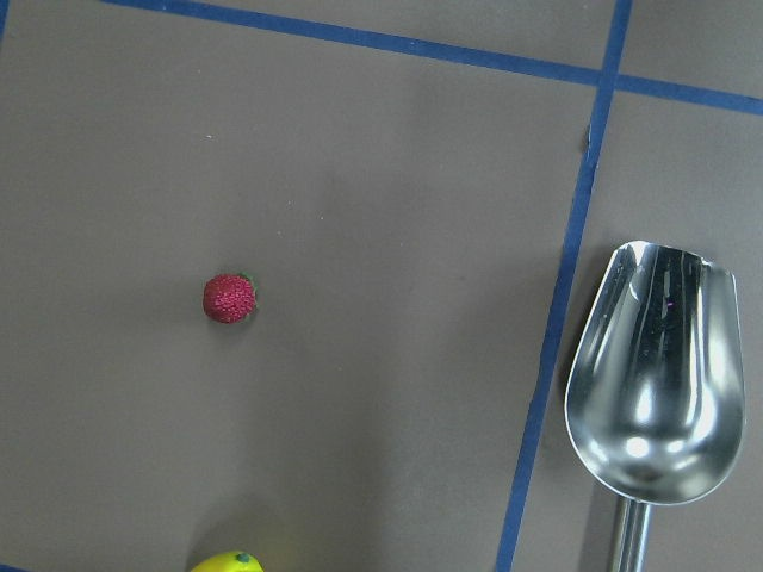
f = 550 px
Operator: Give your best guess for how wide the strawberry seen at (229,292) is.
Robot: 0.031 meters
Operator: I'd like the distance from the camera to the metal scoop seen at (656,390).
Robot: 0.320 meters
Operator: How far does the camera sit from the strawberry seen at (229,292)?
Robot: 0.333 meters
Operator: How much is the distance from the metal scoop seen at (656,390) to the strawberry seen at (229,292)?
Robot: 0.259 meters
